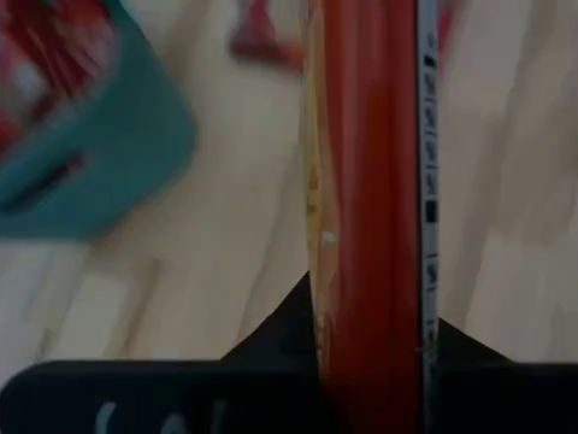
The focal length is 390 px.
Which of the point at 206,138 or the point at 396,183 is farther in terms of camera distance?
the point at 206,138

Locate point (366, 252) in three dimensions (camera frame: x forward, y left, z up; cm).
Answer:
(5.2, -1.0, -0.5)

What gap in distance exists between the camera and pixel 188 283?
28.0cm

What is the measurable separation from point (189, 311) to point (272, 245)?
0.074 meters

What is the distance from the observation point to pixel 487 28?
27.4cm

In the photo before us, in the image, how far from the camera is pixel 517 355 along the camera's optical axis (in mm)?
225

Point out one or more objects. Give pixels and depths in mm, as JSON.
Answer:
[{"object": "popcorn bag", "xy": [367, 181], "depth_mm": 52}]

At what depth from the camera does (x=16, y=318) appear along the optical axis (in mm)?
303

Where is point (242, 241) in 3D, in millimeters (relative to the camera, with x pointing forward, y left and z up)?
(279, 32, -18)

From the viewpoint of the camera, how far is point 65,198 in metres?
0.244

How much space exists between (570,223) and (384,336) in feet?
0.808

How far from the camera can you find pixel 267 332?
69 millimetres

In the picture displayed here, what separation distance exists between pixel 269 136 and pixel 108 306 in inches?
6.72

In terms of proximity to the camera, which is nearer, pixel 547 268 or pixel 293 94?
pixel 547 268

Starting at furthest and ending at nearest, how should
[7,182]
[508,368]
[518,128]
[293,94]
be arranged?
[293,94], [518,128], [7,182], [508,368]

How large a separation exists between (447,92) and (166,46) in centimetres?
23.0

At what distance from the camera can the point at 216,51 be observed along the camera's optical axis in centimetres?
32.1

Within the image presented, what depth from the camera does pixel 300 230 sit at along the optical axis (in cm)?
27.1
